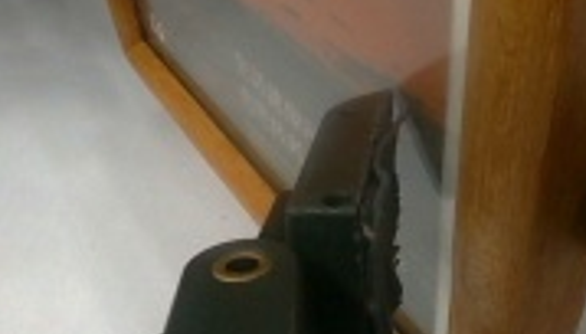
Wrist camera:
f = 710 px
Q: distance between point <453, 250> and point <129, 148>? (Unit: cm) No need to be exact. 17 cm
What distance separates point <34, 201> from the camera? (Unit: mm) 240 mm
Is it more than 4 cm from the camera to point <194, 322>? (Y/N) Y
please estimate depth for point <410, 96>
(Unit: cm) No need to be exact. 9 cm
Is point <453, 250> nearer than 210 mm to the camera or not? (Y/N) Y
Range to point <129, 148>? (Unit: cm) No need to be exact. 25 cm
